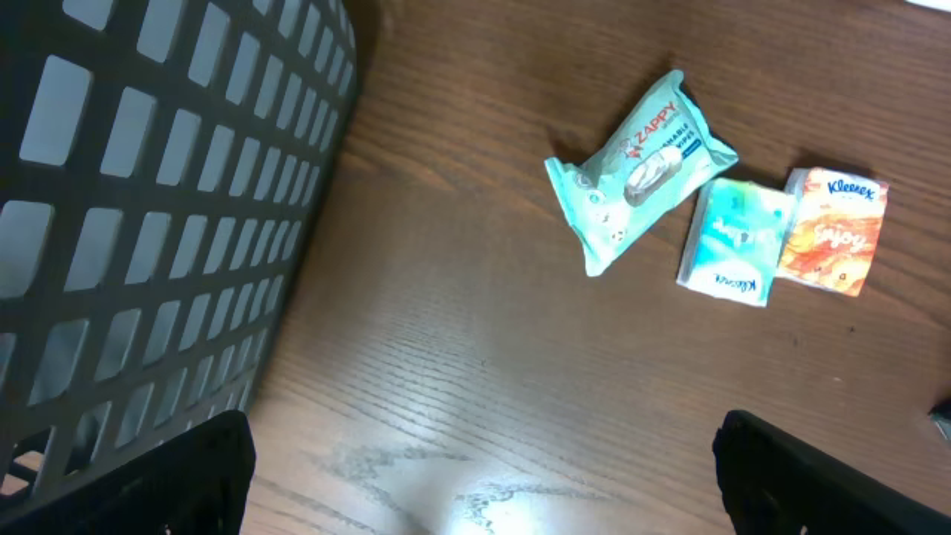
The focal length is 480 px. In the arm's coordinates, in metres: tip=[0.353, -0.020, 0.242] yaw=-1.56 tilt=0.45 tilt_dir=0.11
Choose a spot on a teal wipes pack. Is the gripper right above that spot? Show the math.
Teal wipes pack: pixel (661, 156)
Where the gripper would land: (495, 313)
Gap right in the picture ≈ 0.102 m
Gap up in the picture ≈ 0.102 m
Picture right, in the arm's axes = (cos(yaw), sin(yaw)) = (cos(-1.56), sin(-1.56)) = (0.011, -1.000)
Picture up, in the arm's axes = (-sin(yaw), cos(yaw)) = (1.000, 0.011)
Move = gap right * picture right + gap up * picture up = 0.102 * (0.011, -1.000) + 0.102 * (1.000, 0.011) = (0.103, -0.101) m
New position = tip + move = (0.353, -0.020) + (0.103, -0.101) = (0.456, -0.121) m
Distance to move = sqrt(0.103^2 + (-0.101)^2) = 0.144 m
Lined up (within 0.02 m)? 0.144 >= 0.02, so no
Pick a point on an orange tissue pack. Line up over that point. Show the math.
Orange tissue pack: pixel (840, 214)
Where the gripper would land: (495, 313)
Gap right in the picture ≈ 0.214 m
Gap up in the picture ≈ 0.067 m
Picture right, in the arm's axes = (cos(yaw), sin(yaw)) = (cos(-1.56), sin(-1.56)) = (0.011, -1.000)
Picture up, in the arm's axes = (-sin(yaw), cos(yaw)) = (1.000, 0.011)
Move = gap right * picture right + gap up * picture up = 0.214 * (0.011, -1.000) + 0.067 * (1.000, 0.011) = (0.069, -0.213) m
New position = tip + move = (0.353, -0.020) + (0.069, -0.213) = (0.422, -0.233) m
Distance to move = sqrt(0.069^2 + (-0.213)^2) = 0.224 m
Lined up before the move (within 0.02 m)? 0.224 >= 0.02, so no
